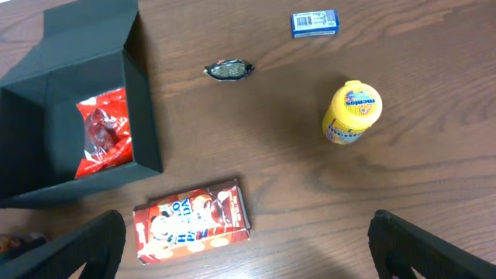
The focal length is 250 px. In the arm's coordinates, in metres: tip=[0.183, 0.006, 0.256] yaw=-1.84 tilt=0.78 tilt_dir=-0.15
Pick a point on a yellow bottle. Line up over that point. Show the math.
Yellow bottle: at (355, 108)
Where the gripper would land: (268, 230)
Gap right in the image ≈ 0.106 m
Gap up in the image ≈ 0.132 m
Image right, in the arm's axes = (cos(yaw), sin(yaw)) = (cos(-1.84), sin(-1.84)) = (-0.266, -0.964)
Image up, in the arm's axes = (-sin(yaw), cos(yaw)) = (0.964, -0.266)
Move = gap right * image right + gap up * image up = 0.106 * (-0.266, -0.964) + 0.132 * (0.964, -0.266) = (0.099, -0.137) m
Goal = tip + move = (0.183, 0.006) + (0.099, -0.137) = (0.282, -0.131) m
Length of the move = sqrt(0.099^2 + (-0.137)^2) = 0.169 m
Already lined up (within 0.02 m)? 0.169 >= 0.02, so no
